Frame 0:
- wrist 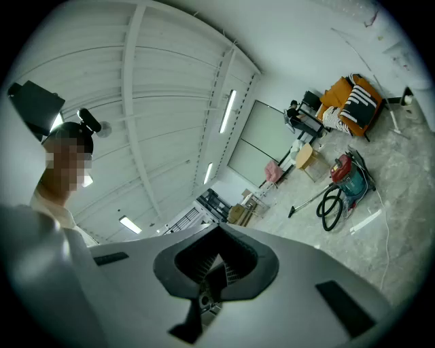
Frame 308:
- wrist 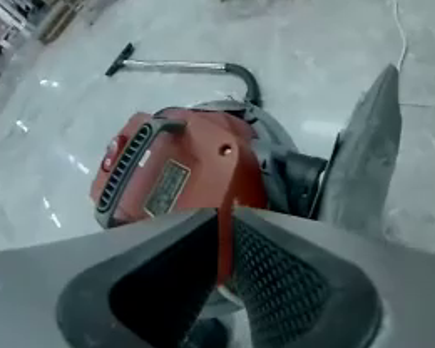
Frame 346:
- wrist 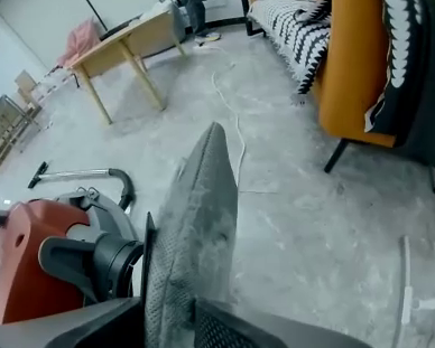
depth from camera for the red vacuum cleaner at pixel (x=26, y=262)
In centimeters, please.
approximately 6 cm
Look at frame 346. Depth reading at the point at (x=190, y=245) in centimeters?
approximately 10 cm
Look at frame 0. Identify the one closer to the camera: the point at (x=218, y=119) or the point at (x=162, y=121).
the point at (x=162, y=121)
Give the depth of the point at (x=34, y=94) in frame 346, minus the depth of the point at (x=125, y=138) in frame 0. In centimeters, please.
105 cm
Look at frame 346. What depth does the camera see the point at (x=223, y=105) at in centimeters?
approximately 89 cm
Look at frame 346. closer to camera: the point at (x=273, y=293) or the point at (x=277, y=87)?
the point at (x=273, y=293)
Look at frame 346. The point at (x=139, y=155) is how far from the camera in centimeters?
approximately 76 cm
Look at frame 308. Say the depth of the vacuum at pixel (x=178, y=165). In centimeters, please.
approximately 26 cm
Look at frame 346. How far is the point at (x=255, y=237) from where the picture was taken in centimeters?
approximately 48 cm
